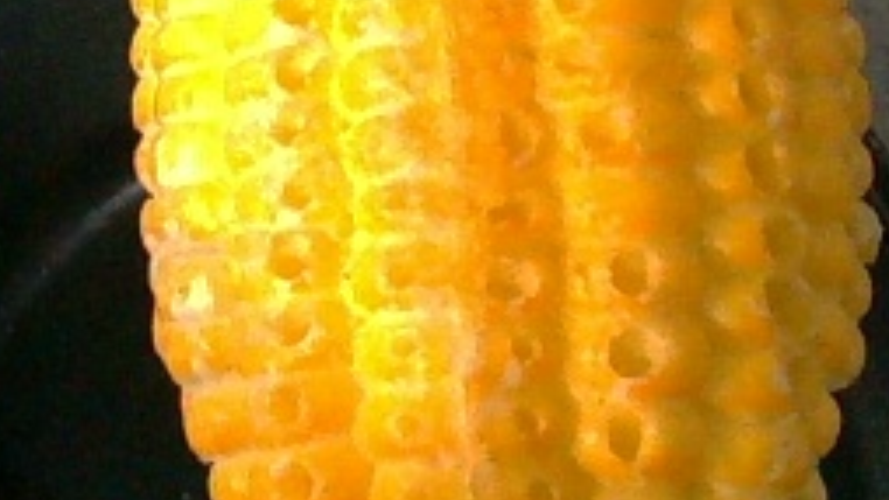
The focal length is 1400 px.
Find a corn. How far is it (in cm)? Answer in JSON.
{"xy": [502, 103], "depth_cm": 7.3}
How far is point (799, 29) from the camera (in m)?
0.079
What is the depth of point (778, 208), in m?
0.075
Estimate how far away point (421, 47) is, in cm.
7.4
